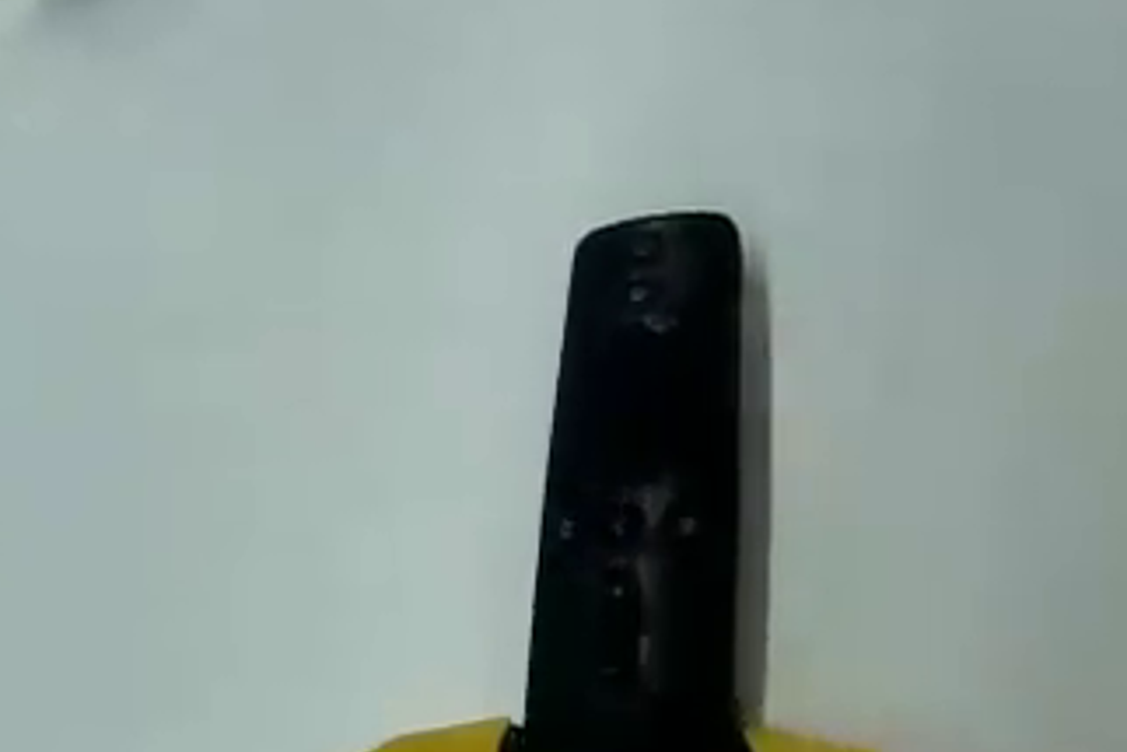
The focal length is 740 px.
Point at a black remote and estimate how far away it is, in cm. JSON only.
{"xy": [621, 746], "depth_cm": 10.2}
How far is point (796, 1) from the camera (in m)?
0.20
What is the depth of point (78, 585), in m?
0.17
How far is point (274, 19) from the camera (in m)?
0.26
